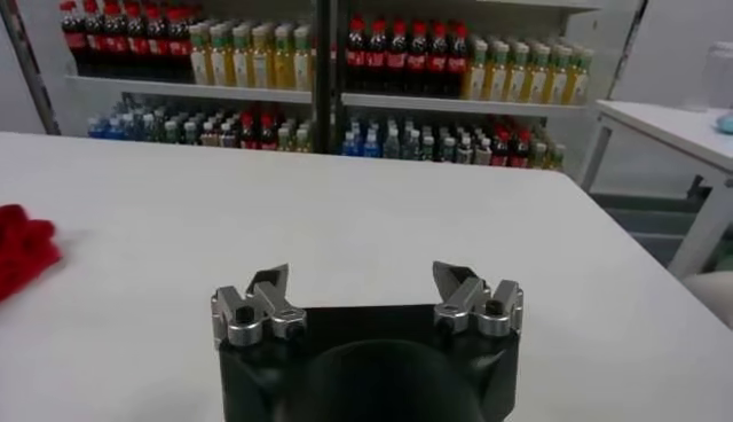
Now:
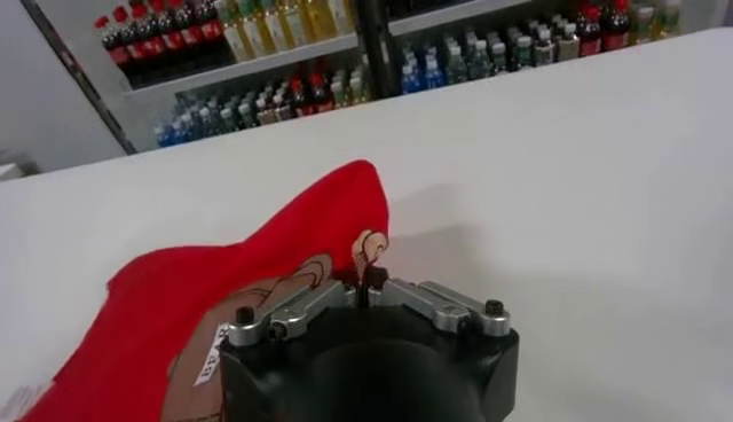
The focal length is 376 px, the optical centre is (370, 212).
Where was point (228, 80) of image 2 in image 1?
[181, 97]
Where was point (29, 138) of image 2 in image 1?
out of view
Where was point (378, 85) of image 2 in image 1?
[321, 141]
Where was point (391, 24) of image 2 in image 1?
[344, 94]
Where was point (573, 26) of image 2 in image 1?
[488, 141]
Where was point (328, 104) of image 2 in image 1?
[271, 145]
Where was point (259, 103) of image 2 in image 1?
[206, 126]
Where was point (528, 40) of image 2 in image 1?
[453, 141]
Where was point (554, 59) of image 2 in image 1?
[471, 161]
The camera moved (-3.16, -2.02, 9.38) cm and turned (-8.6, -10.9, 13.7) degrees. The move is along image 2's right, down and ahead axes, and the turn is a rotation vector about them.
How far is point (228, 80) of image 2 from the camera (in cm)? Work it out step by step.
Same point in image 1: (181, 97)
Lens distortion: small
Without the rotation = (181, 97) rotated by (8.6, 10.9, -13.7) degrees = (230, 84)
Parallax in y = 84 - 80 = 4 px, too small to triangulate
Depth ≈ 152.0 cm
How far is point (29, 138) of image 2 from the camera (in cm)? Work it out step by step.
Same point in image 1: out of view, so can't triangulate
Depth ≈ 209.2 cm
